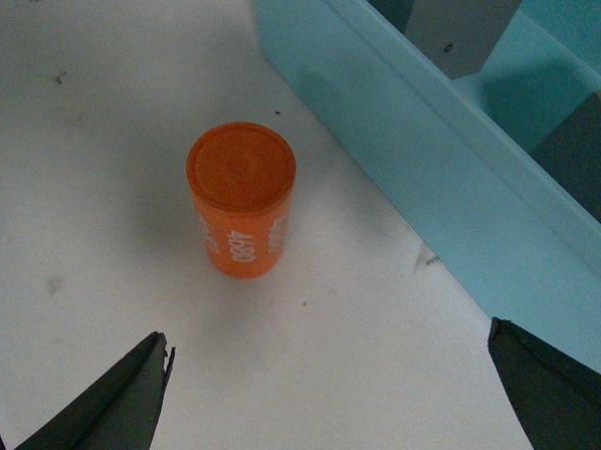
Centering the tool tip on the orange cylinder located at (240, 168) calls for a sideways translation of 2.5 centimeters left.
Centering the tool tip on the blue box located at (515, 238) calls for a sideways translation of 9.4 centimeters right.
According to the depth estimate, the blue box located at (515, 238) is 17.3 centimeters from the camera.
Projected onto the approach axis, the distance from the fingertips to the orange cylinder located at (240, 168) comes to 8.5 centimeters.
